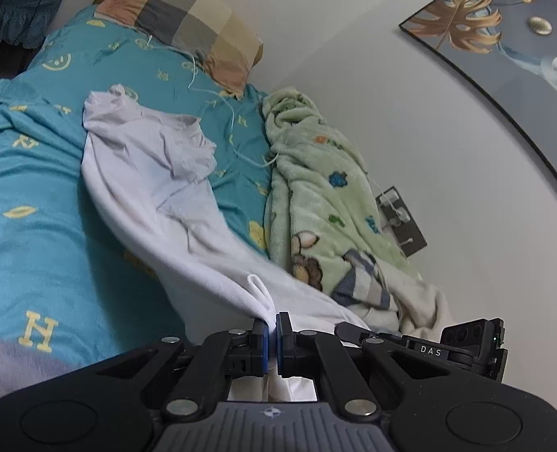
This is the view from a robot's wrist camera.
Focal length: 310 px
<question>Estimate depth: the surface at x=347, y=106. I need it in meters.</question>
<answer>1.378</answer>
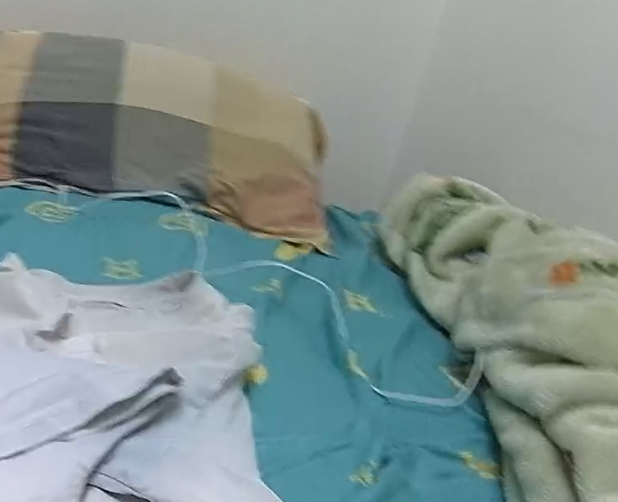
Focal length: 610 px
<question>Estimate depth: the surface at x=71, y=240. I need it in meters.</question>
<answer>0.769</answer>
